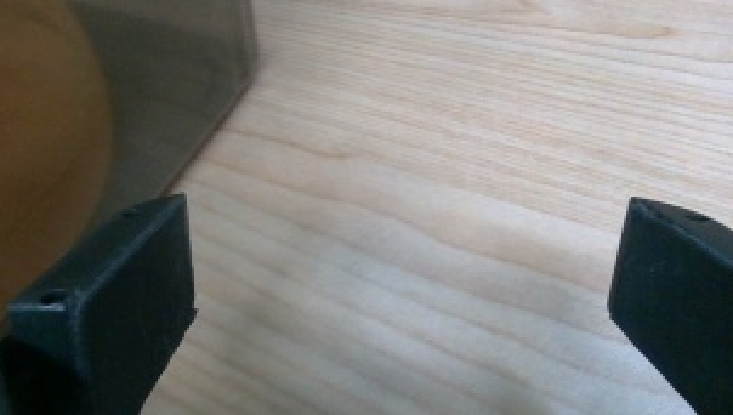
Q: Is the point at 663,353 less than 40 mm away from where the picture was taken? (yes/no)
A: no
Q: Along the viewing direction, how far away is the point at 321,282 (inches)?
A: about 5.5 in
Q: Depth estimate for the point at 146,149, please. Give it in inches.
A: about 5.6 in
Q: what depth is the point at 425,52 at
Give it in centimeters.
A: about 19.1 cm
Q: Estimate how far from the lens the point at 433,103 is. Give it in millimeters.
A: about 175 mm
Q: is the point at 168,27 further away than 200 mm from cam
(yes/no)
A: no
